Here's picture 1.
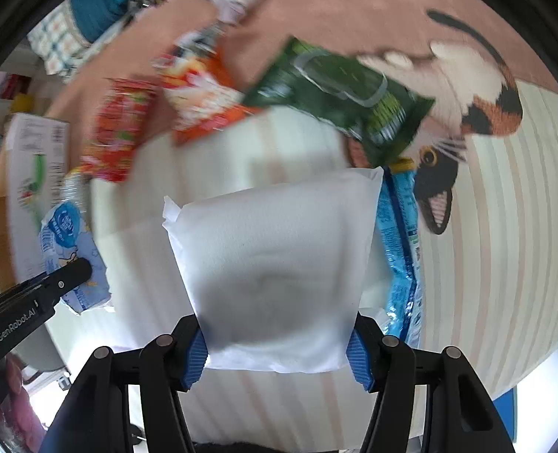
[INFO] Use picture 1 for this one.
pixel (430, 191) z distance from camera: 16.1 centimeters
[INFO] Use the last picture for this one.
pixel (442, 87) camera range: 14.6 centimeters
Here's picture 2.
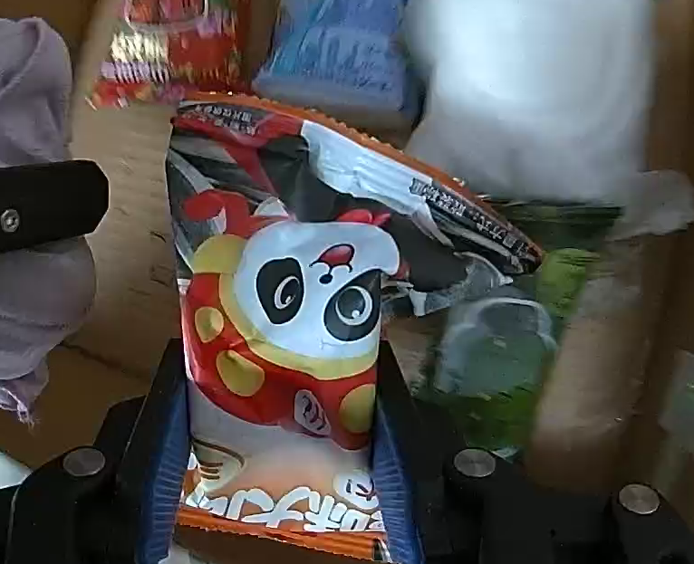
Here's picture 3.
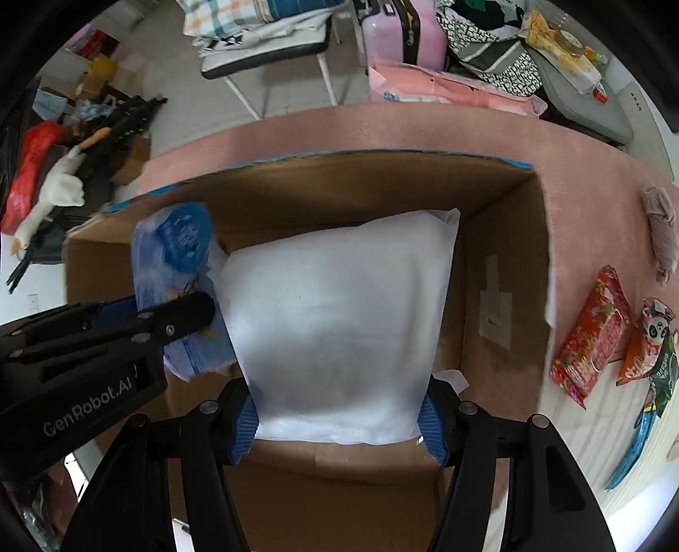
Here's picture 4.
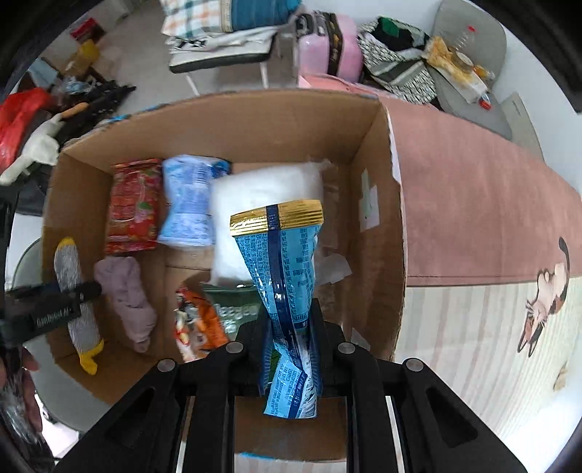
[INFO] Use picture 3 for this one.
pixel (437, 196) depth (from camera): 12.7 centimeters
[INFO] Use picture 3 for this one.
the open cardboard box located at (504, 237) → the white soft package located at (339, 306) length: 9.7 centimeters
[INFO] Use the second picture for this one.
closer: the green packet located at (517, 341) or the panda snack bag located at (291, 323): The panda snack bag
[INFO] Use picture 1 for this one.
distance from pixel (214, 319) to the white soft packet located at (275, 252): 4.0 centimeters
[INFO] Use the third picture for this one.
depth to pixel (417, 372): 8.9 centimeters
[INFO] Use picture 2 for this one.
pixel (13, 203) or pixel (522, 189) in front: Pixel (13, 203)
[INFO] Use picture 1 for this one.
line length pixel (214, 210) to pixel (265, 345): 6.3 centimeters
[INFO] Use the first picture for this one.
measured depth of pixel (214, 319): 8.9 centimeters
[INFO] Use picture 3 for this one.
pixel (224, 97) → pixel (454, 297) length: 148.4 centimeters
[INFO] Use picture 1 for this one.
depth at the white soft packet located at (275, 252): 8.5 centimeters
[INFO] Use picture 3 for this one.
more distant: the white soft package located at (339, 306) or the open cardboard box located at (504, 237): The open cardboard box
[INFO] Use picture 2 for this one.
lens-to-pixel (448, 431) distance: 9.5 centimeters
